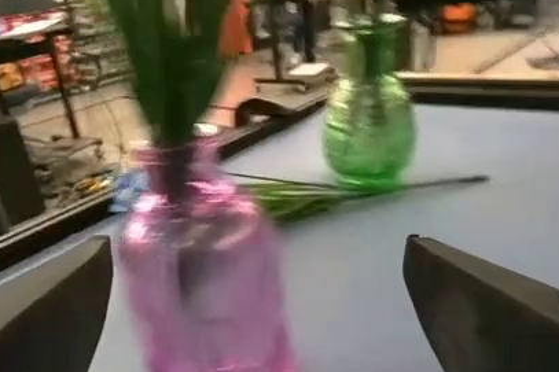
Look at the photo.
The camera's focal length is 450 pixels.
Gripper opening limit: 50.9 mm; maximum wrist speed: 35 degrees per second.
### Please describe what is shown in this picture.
Two coloured translucent vases, one pink holding green stems and one green, stand on a pale tabletop between the dark fingers of a gripper, with a cluttered room behind them.

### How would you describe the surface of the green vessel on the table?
The surface appears uneven and textured, with shiny highlights on translucent green material.

### does the tool need to go right to center on the pink vase at (205, 297)
No.

### What's the along-axis gap between the gripper tips and the pink vase at (205, 297) (centimetres)?
Around 3.2cm.

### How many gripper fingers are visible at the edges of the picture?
Two gripper fingers.

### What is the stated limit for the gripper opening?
50.9 mm

